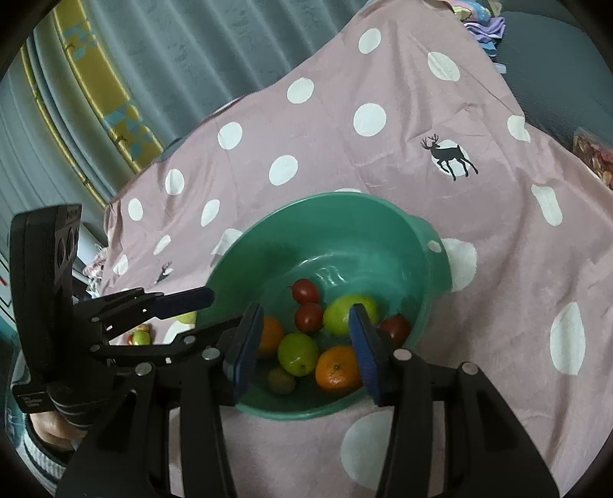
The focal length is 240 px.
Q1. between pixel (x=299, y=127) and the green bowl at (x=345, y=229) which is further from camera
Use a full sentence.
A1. Of the two, pixel (x=299, y=127) and the green bowl at (x=345, y=229), the farther is pixel (x=299, y=127).

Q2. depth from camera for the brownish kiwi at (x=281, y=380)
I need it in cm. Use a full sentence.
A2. The brownish kiwi at (x=281, y=380) has a depth from the camera of 18.1 cm.

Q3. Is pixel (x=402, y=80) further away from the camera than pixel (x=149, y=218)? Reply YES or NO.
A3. NO.

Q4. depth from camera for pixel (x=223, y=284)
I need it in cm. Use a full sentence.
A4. In camera coordinates, pixel (x=223, y=284) has a depth of 23.9 cm.

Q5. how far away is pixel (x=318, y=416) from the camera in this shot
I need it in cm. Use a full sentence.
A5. Pixel (x=318, y=416) appears at a camera distance of 10.4 cm.

